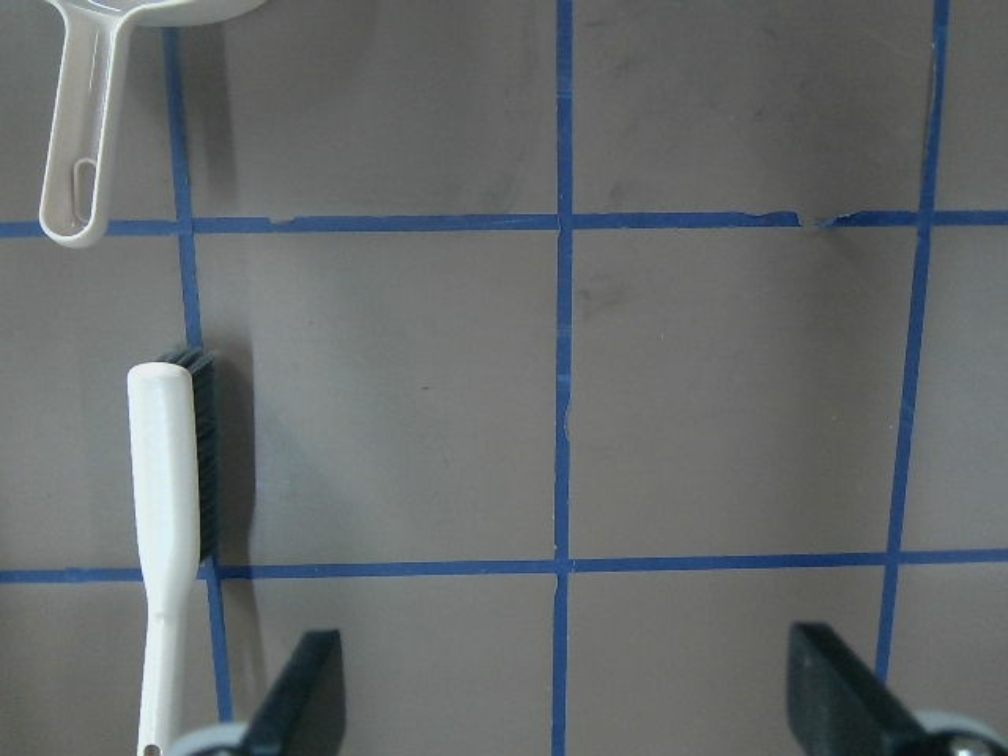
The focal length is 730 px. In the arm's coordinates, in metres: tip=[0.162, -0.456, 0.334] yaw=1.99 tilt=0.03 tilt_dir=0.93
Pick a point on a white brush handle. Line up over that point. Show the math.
White brush handle: at (163, 424)
Spot straight below the gripper: (518, 403)
Error right in the image ≈ -0.213 m
Error up in the image ≈ 0.001 m
Image right, in the arm's axes = (cos(yaw), sin(yaw)) = (cos(1.99), sin(1.99)) = (-0.407, 0.913)
Image up, in the arm's axes = (-sin(yaw), cos(yaw)) = (-0.913, -0.407)
Move = error right * image right + error up * image up = -0.213 * (-0.407, 0.913) + 0.001 * (-0.913, -0.407) = (0.086, -0.195) m
Goal = tip + move = (0.162, -0.456) + (0.086, -0.195) = (0.248, -0.651) m
Distance to move = sqrt(0.086^2 + (-0.195)^2) = 0.213 m
Already lined up (within 0.02 m)? 0.213 >= 0.02, so no
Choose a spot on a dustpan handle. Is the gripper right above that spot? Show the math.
Dustpan handle: at (96, 46)
Spot straight below the gripper: (518, 403)
Error right in the image ≈ -0.228 m
Error up in the image ≈ 0.212 m
Image right, in the arm's axes = (cos(yaw), sin(yaw)) = (cos(1.99), sin(1.99)) = (-0.407, 0.913)
Image up, in the arm's axes = (-sin(yaw), cos(yaw)) = (-0.913, -0.407)
Move = error right * image right + error up * image up = -0.228 * (-0.407, 0.913) + 0.212 * (-0.913, -0.407) = (-0.101, -0.294) m
Goal = tip + move = (0.162, -0.456) + (-0.101, -0.294) = (0.061, -0.750) m
Distance to move = sqrt((-0.101)^2 + (-0.294)^2) = 0.311 m
Lined up (within 0.02 m)? 0.311 >= 0.02, so no
